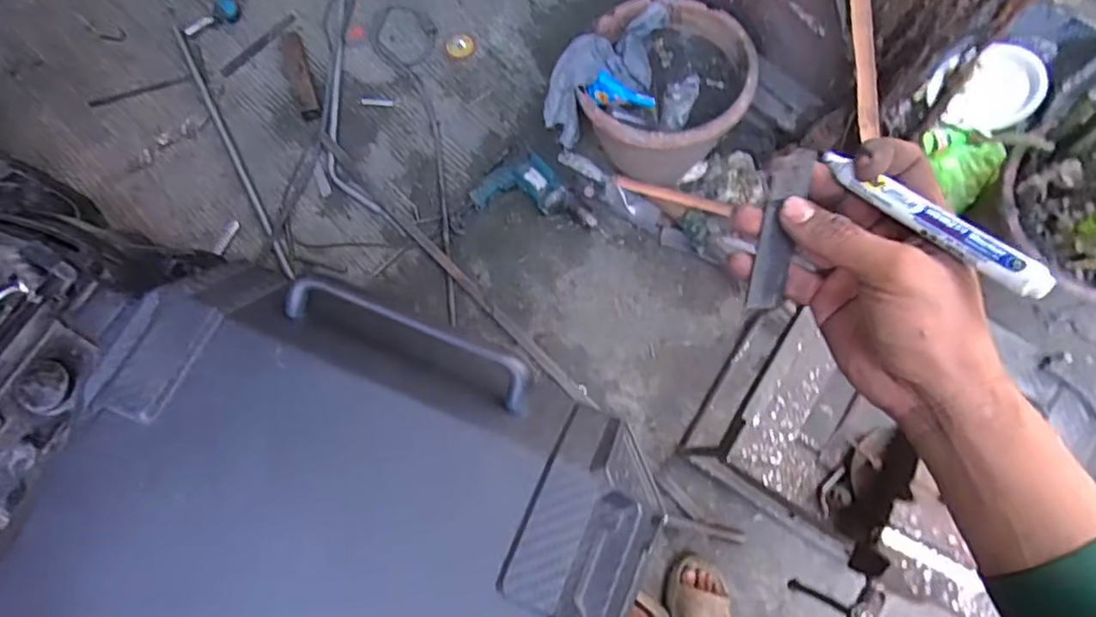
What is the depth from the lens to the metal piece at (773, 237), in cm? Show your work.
Edges: (796, 148), (756, 309)
Actual size across the line of sight ≈ 9.2 cm
Size in pixels = √((796 - 756)² + (309 - 148)²) = 166 px
Focal length ≈ 630 px
Distance = focal length × actual size / size in pixels = 630 × 9.2 / 166 = 34.9 cm
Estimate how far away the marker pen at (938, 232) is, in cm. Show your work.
Edges: (821, 160), (1052, 290)
Actual size across the line of sight ≈ 13.4 cm
Size in pixels = √((1052 - 821)² + (290 - 160)²) = 265 px
Distance = focal length × actual size / size in pixels = 630 × 13.4 / 265 = 31.9 cm
